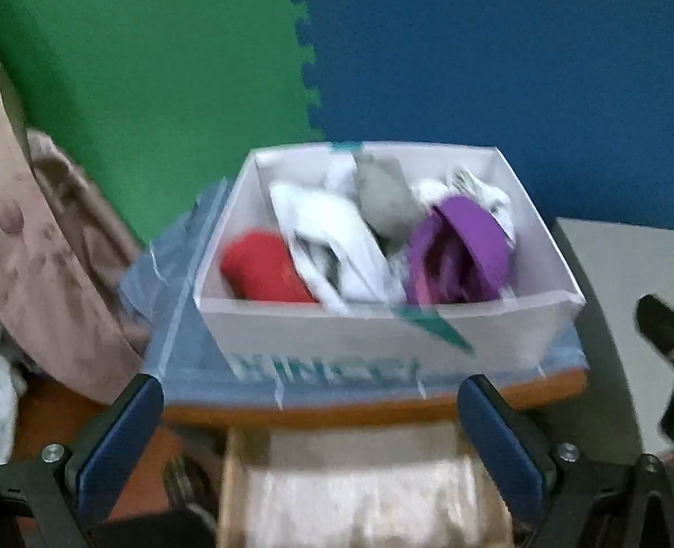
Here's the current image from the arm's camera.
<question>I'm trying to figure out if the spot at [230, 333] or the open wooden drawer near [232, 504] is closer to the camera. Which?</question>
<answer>The spot at [230, 333]</answer>
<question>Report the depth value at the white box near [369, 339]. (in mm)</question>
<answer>Around 248mm</answer>
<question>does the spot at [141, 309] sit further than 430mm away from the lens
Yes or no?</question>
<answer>Yes</answer>
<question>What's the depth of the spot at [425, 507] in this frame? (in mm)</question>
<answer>Around 393mm</answer>
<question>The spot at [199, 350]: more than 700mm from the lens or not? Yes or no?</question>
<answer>No</answer>
